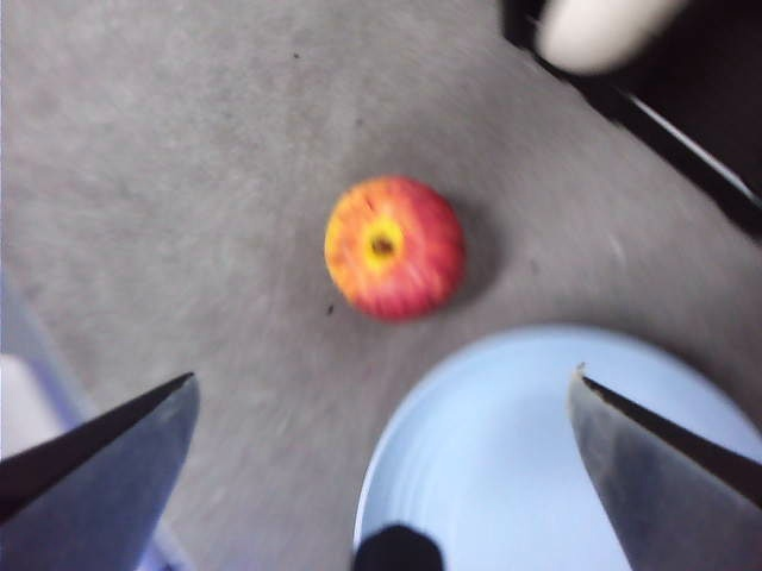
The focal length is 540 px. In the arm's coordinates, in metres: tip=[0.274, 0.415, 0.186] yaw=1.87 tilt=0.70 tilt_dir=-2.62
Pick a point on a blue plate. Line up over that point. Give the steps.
Blue plate: at (478, 466)
Where the gripper would land: (438, 422)
Offset right in the picture ~ 0.019 m
Offset up in the picture ~ -0.022 m
Picture right, in the arm's axes = (cos(yaw), sin(yaw)) = (cos(1.87), sin(1.87)) = (-0.295, 0.956)
Picture up, in the arm's axes = (-sin(yaw), cos(yaw)) = (-0.956, -0.295)
Move = offset right * picture right + offset up * picture up = 0.019 * (-0.295, 0.956) + (-0.022) * (-0.956, -0.295) = (0.015, 0.025) m
Target = tip + move = (0.274, 0.415) + (0.015, 0.025) = (0.289, 0.440) m
Distance to move = sqrt(0.015**2 + 0.025**2) = 0.029 m
Lined up before the move (within 0.02 m)? 0.029 >= 0.02, so no
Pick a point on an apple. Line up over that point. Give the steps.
Apple: at (395, 250)
Where the gripper would land: (438, 422)
Offset right in the picture ~ -0.015 m
Offset up in the picture ~ 0.076 m
Picture right, in the arm's axes = (cos(yaw), sin(yaw)) = (cos(1.87), sin(1.87)) = (-0.295, 0.956)
Picture up, in the arm's axes = (-sin(yaw), cos(yaw)) = (-0.956, -0.295)
Move = offset right * picture right + offset up * picture up = -0.015 * (-0.295, 0.956) + 0.076 * (-0.956, -0.295) = (-0.068, -0.037) m
Target = tip + move = (0.274, 0.415) + (-0.068, -0.037) = (0.206, 0.378) m
Distance to move = sqrt((-0.068)**2 + (-0.037)**2) = 0.077 m
Lined up before the move (within 0.02 m)? 0.077 >= 0.02, so no
